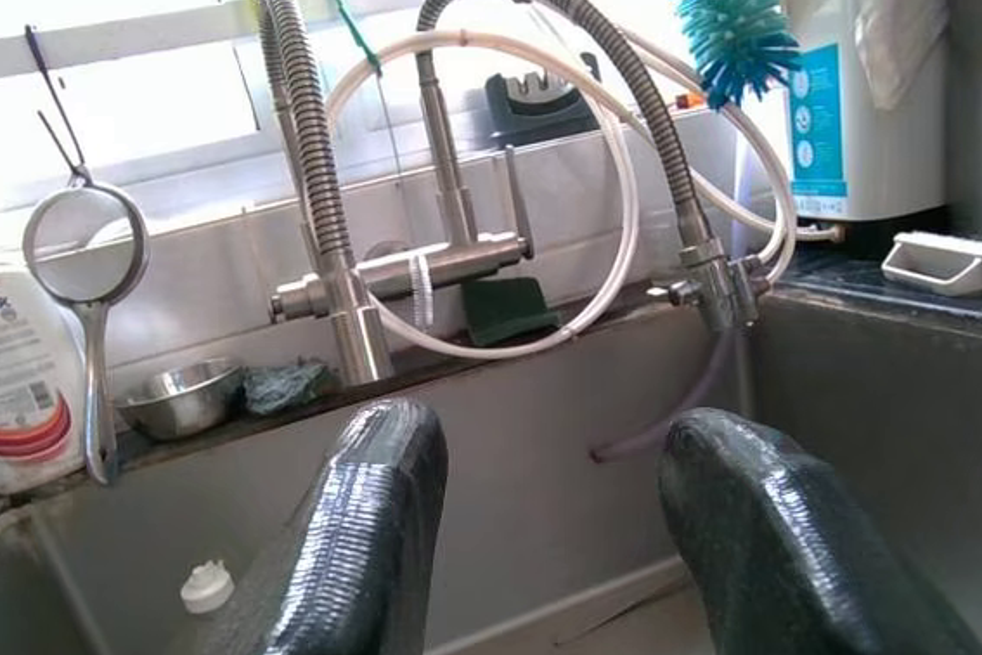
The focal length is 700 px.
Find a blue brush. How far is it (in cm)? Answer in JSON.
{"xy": [735, 21], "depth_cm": 39.5}
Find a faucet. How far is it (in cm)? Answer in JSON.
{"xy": [338, 290], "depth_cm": 29.6}
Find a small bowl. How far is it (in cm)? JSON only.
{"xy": [187, 401], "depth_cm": 45.8}
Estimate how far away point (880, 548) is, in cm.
6.5
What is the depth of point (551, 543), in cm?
57.0
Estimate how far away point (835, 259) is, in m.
0.521
